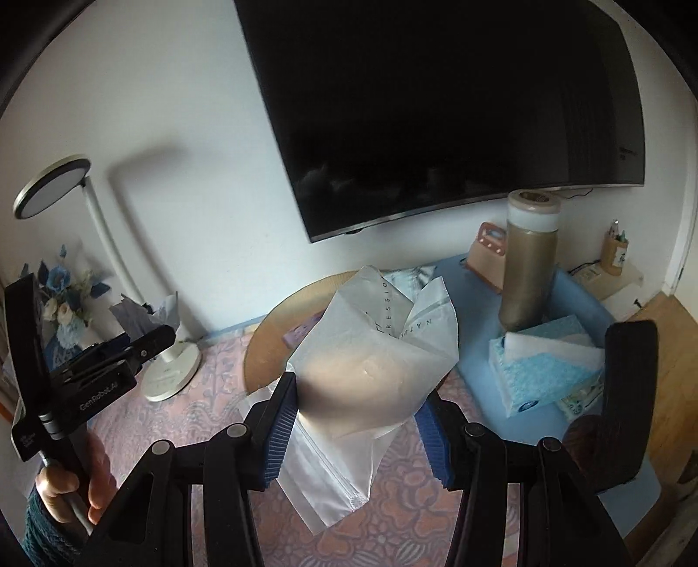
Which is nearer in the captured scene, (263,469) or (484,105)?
(263,469)

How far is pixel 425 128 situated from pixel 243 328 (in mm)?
476

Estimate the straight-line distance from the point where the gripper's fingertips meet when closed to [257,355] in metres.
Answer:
0.253

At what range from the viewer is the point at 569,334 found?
0.808ft

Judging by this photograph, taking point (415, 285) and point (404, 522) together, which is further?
point (415, 285)

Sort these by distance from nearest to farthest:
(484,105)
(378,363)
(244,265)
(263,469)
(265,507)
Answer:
1. (263,469)
2. (378,363)
3. (265,507)
4. (484,105)
5. (244,265)

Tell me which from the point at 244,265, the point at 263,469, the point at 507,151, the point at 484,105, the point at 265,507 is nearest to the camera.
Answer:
the point at 263,469

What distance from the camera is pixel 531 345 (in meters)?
0.214

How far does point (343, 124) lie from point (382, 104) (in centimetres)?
5.7

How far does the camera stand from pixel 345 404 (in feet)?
0.344

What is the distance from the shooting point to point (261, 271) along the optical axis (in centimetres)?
48.2

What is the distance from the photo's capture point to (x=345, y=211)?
34.1cm

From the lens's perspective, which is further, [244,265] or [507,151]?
[244,265]

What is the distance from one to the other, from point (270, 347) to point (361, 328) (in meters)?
0.295

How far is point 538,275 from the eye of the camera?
271 millimetres

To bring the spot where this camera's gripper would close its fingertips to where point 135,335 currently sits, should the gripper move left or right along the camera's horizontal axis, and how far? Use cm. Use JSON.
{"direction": "left", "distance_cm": 17.3}

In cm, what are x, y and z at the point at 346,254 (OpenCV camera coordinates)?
(-1.0, -10.2, 49.3)

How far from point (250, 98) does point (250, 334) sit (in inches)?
16.50

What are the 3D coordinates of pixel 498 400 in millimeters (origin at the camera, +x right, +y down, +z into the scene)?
(178, 110, 280)

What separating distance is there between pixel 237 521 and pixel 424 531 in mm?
239

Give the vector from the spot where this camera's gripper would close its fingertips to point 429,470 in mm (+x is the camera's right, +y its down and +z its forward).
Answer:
(79, 128, 103)

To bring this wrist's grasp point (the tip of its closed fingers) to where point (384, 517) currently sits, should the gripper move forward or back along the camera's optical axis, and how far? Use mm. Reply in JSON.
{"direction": "forward", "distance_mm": 76}

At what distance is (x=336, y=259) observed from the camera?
496 mm

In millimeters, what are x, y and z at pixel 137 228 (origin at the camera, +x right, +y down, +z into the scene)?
(-404, -153, 369)

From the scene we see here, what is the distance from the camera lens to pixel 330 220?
34.5cm

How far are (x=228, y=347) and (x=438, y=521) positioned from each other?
0.441 m

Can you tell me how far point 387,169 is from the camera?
31.5cm
